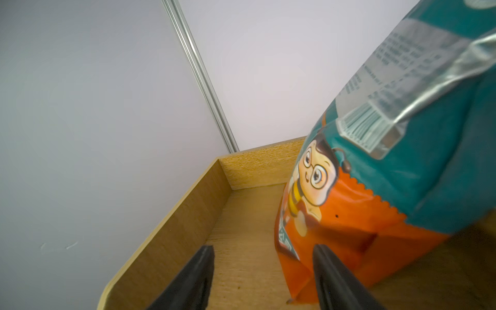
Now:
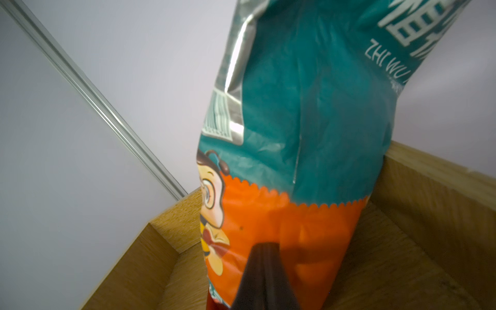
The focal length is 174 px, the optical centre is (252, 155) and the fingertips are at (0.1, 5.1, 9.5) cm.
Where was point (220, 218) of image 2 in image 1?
[322, 200]
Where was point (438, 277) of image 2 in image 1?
[466, 287]
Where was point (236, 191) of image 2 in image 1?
[347, 186]
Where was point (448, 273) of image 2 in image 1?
[476, 288]
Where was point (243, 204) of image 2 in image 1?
[351, 200]
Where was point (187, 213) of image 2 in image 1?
[249, 162]
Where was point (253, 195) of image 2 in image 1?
[364, 197]
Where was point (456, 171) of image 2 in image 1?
out of view
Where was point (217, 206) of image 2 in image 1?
[325, 190]
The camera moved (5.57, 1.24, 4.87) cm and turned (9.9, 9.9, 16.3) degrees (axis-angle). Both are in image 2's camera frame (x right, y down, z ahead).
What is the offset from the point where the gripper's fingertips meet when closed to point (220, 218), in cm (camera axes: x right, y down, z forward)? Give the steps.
Match in image 1: (322, 200)
Lens distortion: small
Corrected for the turn = (322, 200) rotated by (-9.9, -9.9, -16.3) degrees = (306, 212)
Parallax in x = 306 - 220 = 86 px
Pixels from centre = 306 - 252 = 54 px
Depth = (focal length * move right - pixels from centre * move ahead) / parallax = (174 * 5.57 - 54 * 4.87) / 86 = (969.18 - 262.98) / 86 = 706.2 / 86 = 8.2 cm
Right of the camera: about -1.5 cm
Down from the camera: about 2.8 cm
From the fingertips = (right, down, depth) - fingertips = (-1.5, 2.8, 8.2) - (0.1, 5.1, 9.5) = (-1.6, -2.3, -1.3) cm
Would closing now pinch that exact spot? no
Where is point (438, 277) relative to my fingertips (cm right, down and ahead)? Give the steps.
Match in image 1: (466, 287)
Lens distortion: small, but non-square pixels can throw off triangulation
Estimated depth: about 10.2 cm
Right of the camera: about 10.9 cm
Down from the camera: about 6.7 cm
From the fingertips = (right, down, depth) - fingertips = (10.9, 6.7, 10.2) - (0.1, 5.1, 9.5) = (10.8, 1.6, 0.7) cm
Would closing now pinch that exact spot? no
